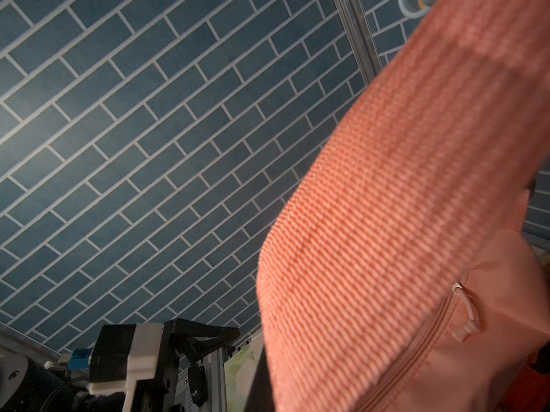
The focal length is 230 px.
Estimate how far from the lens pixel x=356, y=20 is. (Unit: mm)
502 millimetres
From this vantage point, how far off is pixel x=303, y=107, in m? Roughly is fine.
0.55 metres
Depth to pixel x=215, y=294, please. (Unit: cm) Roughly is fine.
64 centimetres
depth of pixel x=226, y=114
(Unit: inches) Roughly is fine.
20 inches
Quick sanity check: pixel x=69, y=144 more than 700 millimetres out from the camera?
nope
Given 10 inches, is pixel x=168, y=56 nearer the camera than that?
nope
